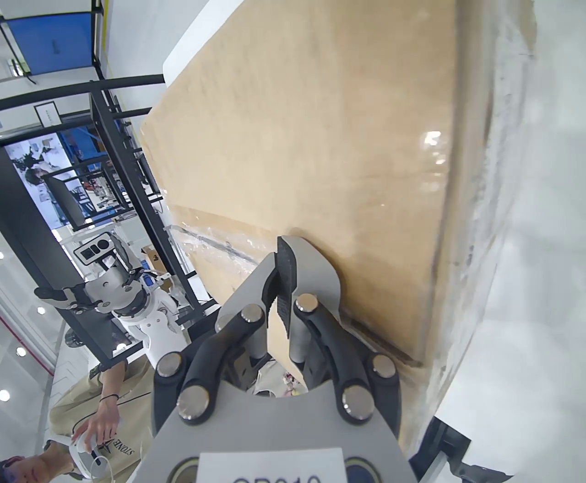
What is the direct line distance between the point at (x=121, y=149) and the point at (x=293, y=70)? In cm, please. 73.6 cm
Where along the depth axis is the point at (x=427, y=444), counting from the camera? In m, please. 0.559 m
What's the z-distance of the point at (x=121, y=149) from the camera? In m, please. 0.609 m
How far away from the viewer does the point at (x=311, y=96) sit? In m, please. 0.068 m
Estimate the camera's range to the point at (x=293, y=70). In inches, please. 2.8 in
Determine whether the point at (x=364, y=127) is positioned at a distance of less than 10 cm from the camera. yes
